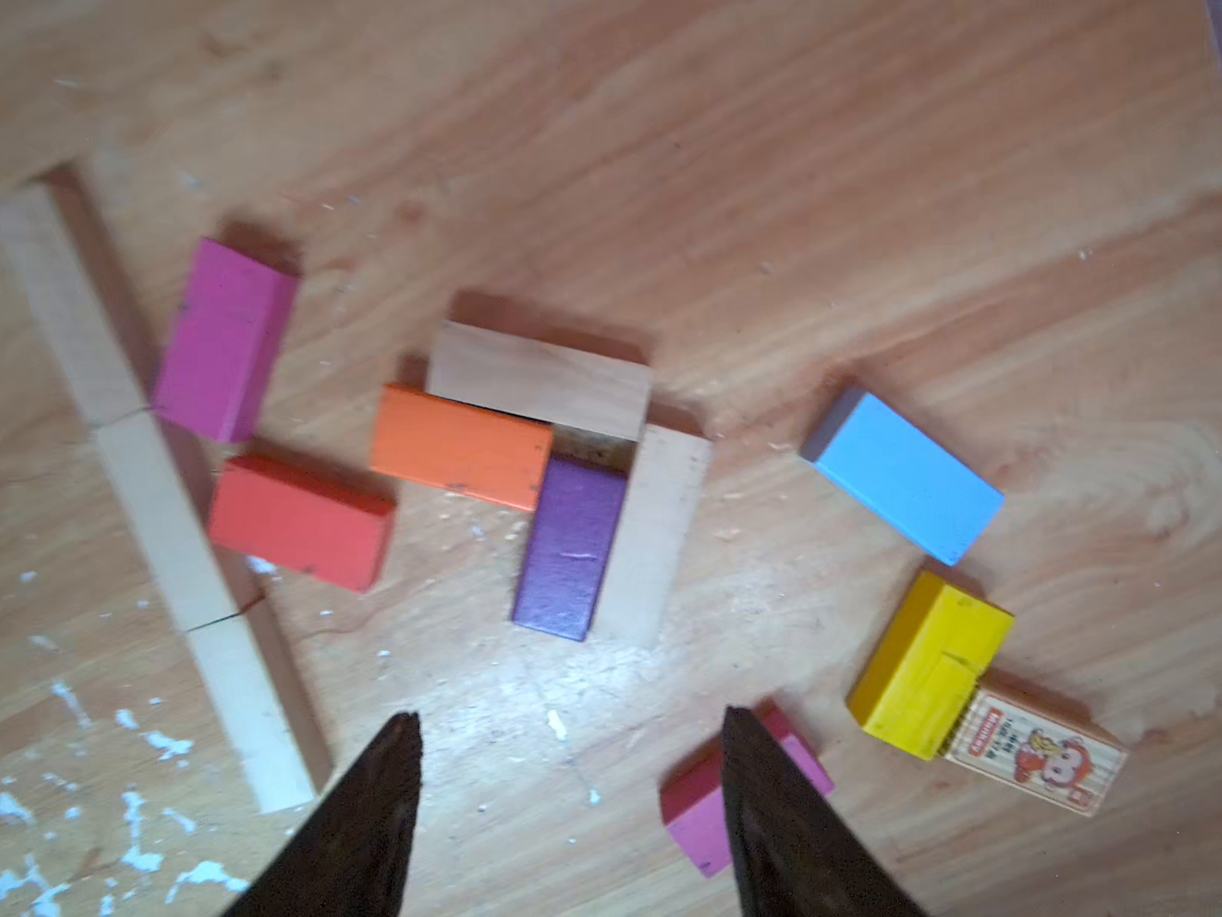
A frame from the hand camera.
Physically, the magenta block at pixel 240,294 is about 6.0 cm in length.
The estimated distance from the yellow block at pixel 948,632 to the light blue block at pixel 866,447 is 7.1 cm.
